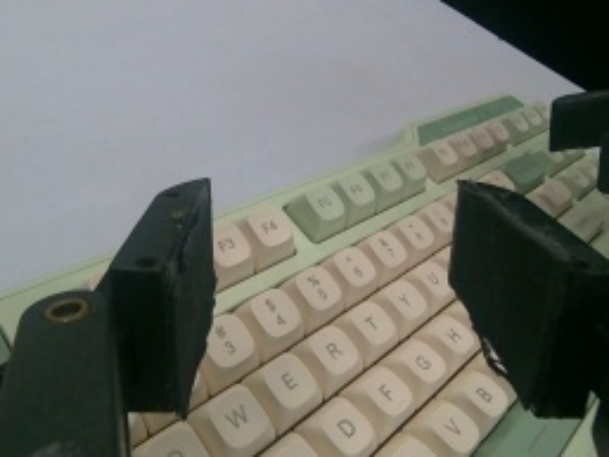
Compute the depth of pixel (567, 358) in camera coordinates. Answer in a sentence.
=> Looking through the camera, pixel (567, 358) is about 8 cm away.
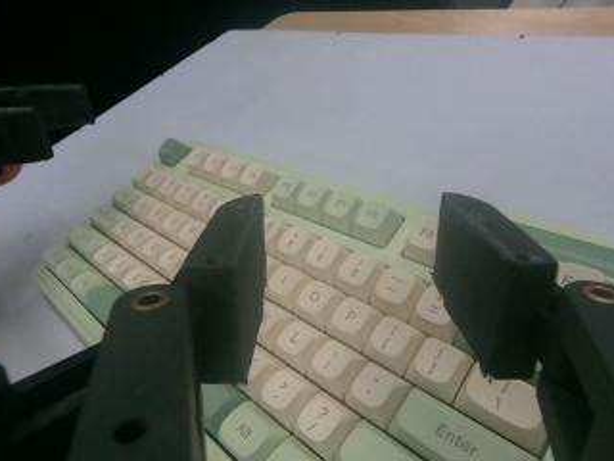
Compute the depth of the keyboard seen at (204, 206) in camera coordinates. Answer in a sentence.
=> Looking through the camera, the keyboard seen at (204, 206) is about 24 cm away.
